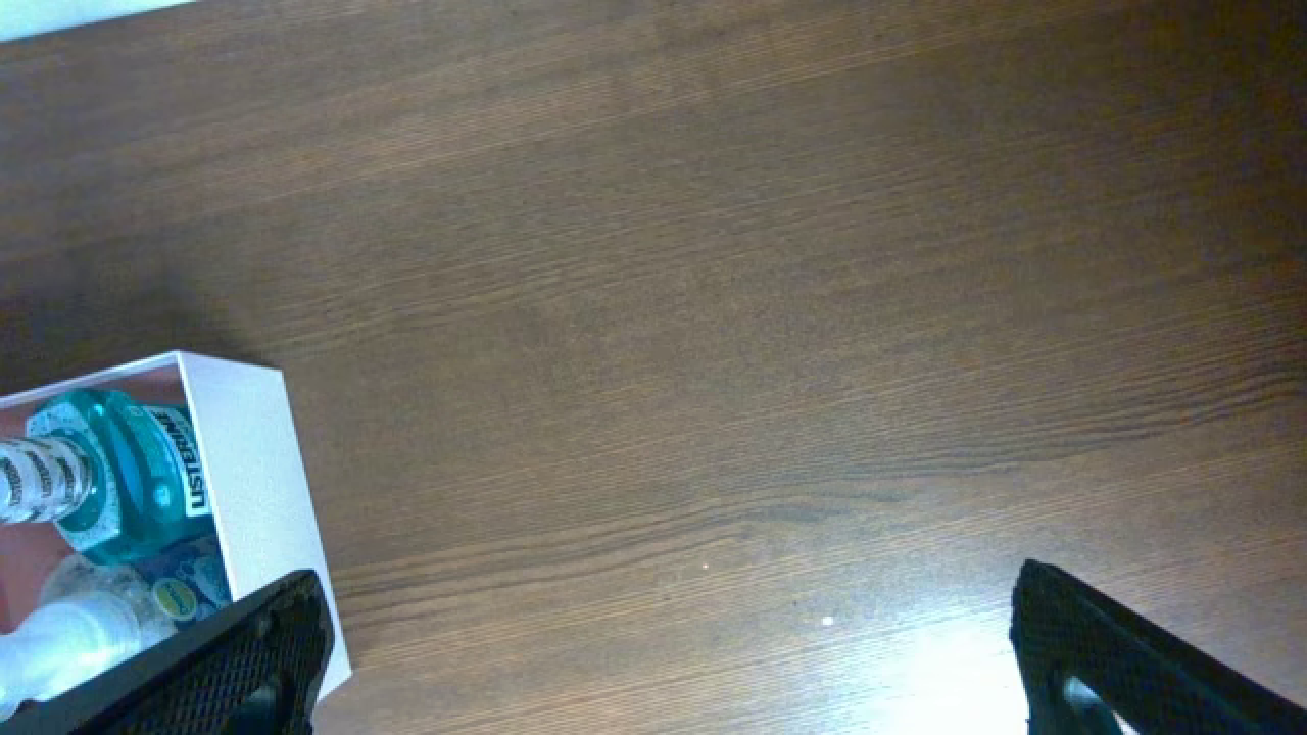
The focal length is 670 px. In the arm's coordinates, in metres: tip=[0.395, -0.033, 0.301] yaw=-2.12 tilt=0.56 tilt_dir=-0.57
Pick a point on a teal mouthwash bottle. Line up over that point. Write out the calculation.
Teal mouthwash bottle: pixel (103, 476)
Spot straight below the gripper: (644, 490)
Offset right in the picture ≈ -0.229 m
Offset up in the picture ≈ 0.010 m
Picture right, in the arm's axes = (cos(yaw), sin(yaw)) = (cos(-2.12), sin(-2.12)) = (-0.522, -0.853)
Picture up, in the arm's axes = (-sin(yaw), cos(yaw)) = (0.853, -0.522)
Move = offset right × picture right + offset up × picture up = -0.229 × (-0.522, -0.853) + 0.010 × (0.853, -0.522) = (0.128, 0.190) m
New position = tip + move = (0.395, -0.033) + (0.128, 0.190) = (0.523, 0.157) m
Distance to move = √(0.128² + 0.190²) = 0.229 m
Lined up before the move (within 0.02 m)? 0.229 ≥ 0.02, so no
